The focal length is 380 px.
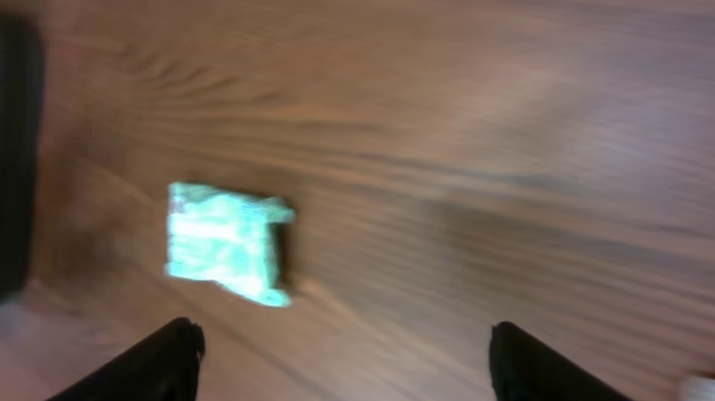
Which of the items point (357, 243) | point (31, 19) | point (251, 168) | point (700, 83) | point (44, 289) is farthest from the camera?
point (44, 289)

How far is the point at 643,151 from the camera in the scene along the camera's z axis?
186 millimetres

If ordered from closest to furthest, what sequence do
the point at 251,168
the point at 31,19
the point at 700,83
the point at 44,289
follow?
the point at 700,83 → the point at 251,168 → the point at 31,19 → the point at 44,289

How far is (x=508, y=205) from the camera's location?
0.213m

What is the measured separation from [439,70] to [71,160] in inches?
15.04

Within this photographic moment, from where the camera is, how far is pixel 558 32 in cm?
19.7

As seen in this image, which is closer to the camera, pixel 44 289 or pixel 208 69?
pixel 208 69

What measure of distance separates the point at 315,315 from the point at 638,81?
236mm

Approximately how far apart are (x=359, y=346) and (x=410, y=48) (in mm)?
197

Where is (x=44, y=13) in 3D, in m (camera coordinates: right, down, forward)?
(-0.326, -0.195, 0.388)

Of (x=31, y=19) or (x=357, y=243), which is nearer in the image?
(x=357, y=243)

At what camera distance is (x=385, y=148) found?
24.2 cm

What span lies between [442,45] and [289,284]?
19.2 cm

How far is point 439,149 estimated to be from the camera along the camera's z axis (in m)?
0.227

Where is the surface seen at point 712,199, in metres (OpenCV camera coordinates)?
(0.164, 0.000, 0.176)

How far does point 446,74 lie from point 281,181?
0.442ft

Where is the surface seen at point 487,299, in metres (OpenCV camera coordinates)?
(0.076, 0.058, 0.222)

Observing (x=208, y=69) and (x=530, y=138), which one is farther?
(x=208, y=69)

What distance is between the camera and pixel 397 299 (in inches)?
9.67

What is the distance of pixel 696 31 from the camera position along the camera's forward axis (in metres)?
0.175

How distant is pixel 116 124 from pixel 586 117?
37.8cm

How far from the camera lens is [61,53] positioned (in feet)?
1.248

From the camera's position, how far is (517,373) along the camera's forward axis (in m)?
0.082
